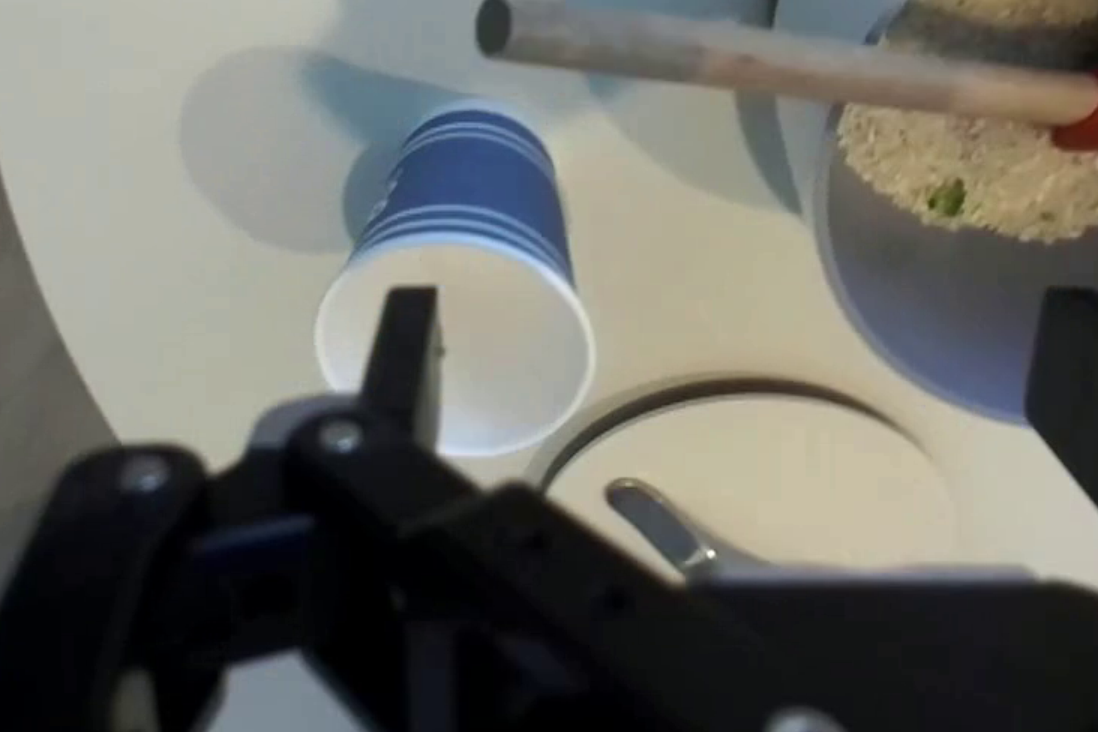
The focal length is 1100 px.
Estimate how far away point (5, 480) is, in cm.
167.8
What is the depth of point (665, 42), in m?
0.22
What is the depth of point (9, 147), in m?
0.44
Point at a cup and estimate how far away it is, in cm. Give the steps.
Location: (461, 236)
Opposite edges: (366, 224), (593, 343)
Size in the image = √((593 - 366)² + (343 - 224)²) = 256 px
Real size ≈ 8.1 cm
Distance from the camera = focal length × real size / size in the image = 1100 × 8.1 / 256 = 34.8 cm
